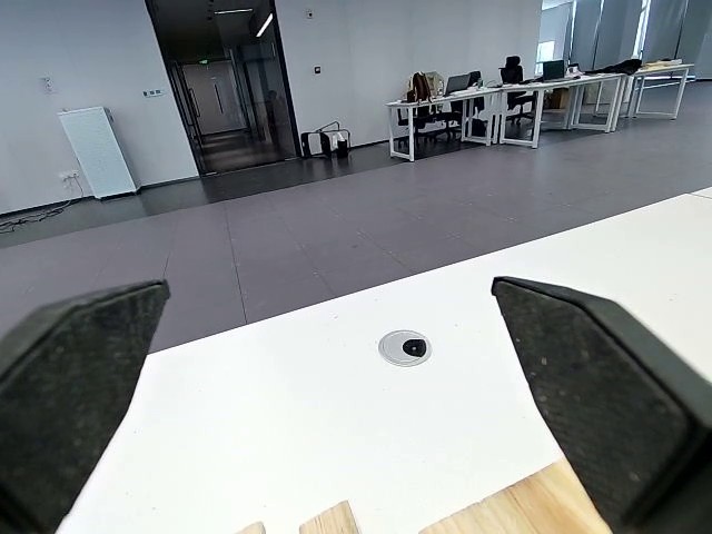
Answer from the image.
**What is the distance between the camera and pixel column 348, row 412? No need to be exact. Spell it out.**
Thirteen inches

**Is it the case that pixel column 565, row 381 lies farther from the camera than pixel column 371, row 345?**
No

**Under 5 inches from the camera, pixel column 594, row 374?**
Yes

**Estimate depth: pixel column 461, row 340. No need to be exact. Spell it out.**
Sixteen inches

